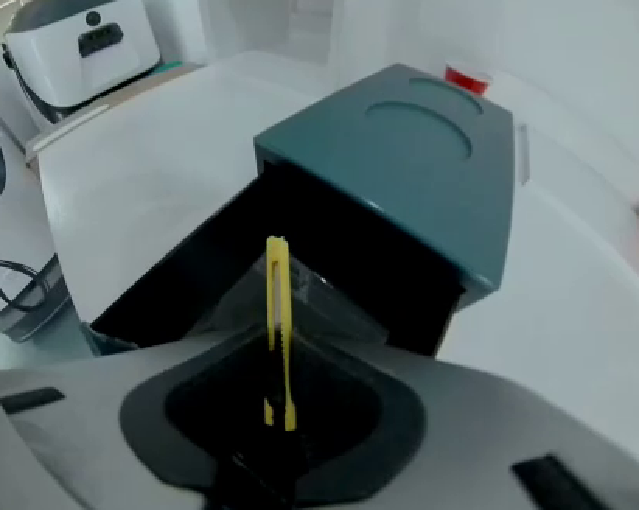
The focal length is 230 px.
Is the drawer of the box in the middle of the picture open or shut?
The drawer is open.
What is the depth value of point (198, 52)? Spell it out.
sixty centimetres
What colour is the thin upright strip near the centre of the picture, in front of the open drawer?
The thin strip is yellow.
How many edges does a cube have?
A cube has twelve edges.
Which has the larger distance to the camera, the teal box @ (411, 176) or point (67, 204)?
point (67, 204)
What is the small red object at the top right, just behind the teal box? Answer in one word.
Cup
